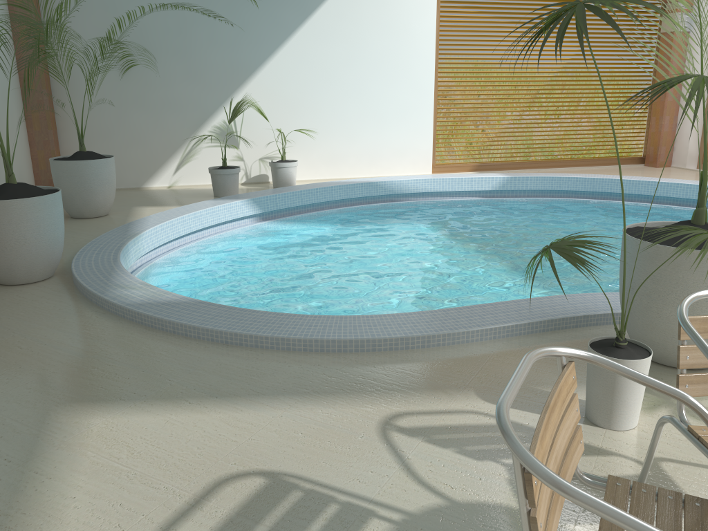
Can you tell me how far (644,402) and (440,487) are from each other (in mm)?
1160

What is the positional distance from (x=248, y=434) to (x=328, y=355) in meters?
0.83

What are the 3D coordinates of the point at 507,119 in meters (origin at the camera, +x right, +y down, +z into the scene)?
(2.61, -2.47, 10.40)

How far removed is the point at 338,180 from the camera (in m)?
9.39

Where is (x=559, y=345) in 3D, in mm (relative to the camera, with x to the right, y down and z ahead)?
(1122, 437, 3355)

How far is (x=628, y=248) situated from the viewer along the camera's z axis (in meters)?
3.07

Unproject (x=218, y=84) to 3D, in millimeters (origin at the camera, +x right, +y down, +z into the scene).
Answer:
(-1892, -2540, 8582)

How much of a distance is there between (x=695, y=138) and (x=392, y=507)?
1023cm

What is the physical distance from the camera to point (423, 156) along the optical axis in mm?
9679

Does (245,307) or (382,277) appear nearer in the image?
(245,307)

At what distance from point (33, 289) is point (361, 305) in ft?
7.79

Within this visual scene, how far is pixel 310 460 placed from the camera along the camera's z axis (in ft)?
7.67

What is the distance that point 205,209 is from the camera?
6.80 metres

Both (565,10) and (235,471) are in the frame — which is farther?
(235,471)

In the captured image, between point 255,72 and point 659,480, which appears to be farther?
point 255,72

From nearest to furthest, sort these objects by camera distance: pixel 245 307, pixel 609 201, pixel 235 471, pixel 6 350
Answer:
pixel 235 471
pixel 6 350
pixel 245 307
pixel 609 201

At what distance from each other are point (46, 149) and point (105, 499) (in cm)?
700

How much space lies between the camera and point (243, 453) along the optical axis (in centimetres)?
238

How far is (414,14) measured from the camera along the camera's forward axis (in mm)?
9041

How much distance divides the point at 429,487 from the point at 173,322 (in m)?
1.93

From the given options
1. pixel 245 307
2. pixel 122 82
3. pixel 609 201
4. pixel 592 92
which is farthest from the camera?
pixel 592 92

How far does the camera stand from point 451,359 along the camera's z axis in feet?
10.5

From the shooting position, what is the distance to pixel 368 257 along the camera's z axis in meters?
6.08
